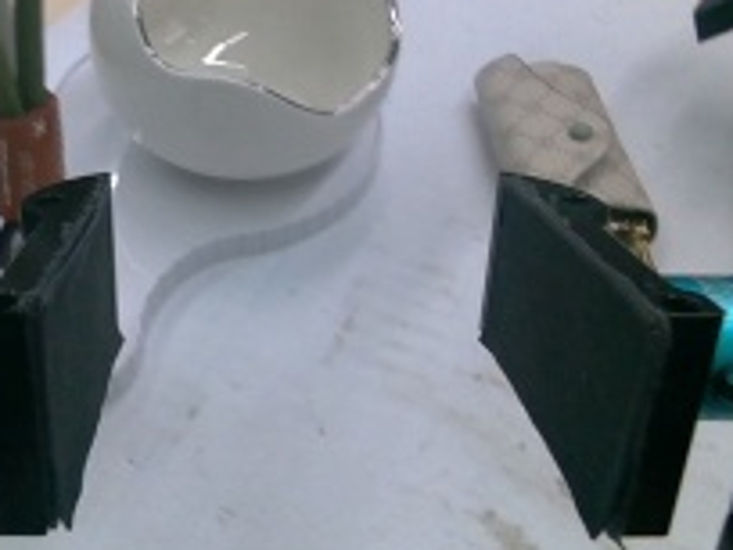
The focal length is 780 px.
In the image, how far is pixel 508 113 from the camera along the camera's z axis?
1.284ft

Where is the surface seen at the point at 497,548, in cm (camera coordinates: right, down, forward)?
(4.2, 9.2, 27.9)

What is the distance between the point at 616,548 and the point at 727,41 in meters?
0.346

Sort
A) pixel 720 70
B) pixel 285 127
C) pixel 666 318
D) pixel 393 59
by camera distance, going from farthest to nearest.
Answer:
pixel 720 70
pixel 393 59
pixel 285 127
pixel 666 318

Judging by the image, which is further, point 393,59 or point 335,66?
point 335,66

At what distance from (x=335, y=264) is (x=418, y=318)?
0.141 feet

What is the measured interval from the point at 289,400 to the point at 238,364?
25mm

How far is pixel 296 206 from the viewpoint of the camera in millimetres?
346

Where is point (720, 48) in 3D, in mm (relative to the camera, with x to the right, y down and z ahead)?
(207, -136, 498)

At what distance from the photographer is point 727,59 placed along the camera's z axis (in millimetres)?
491

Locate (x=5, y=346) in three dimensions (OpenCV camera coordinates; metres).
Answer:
(-0.035, 0.007, 0.072)

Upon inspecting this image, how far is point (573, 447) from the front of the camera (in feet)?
0.311

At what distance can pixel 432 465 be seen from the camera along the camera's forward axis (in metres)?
0.294

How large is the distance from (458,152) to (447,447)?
0.540 ft

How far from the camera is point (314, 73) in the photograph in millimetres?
370

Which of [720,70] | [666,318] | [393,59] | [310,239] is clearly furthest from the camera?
[720,70]

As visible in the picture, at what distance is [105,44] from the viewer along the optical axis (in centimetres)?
29.0

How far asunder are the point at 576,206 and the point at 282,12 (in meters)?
0.303

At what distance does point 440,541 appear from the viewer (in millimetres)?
277

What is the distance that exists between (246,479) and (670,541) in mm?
146

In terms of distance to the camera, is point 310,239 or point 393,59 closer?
point 393,59

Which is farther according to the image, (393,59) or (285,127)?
(393,59)

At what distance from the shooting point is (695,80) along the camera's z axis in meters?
0.473
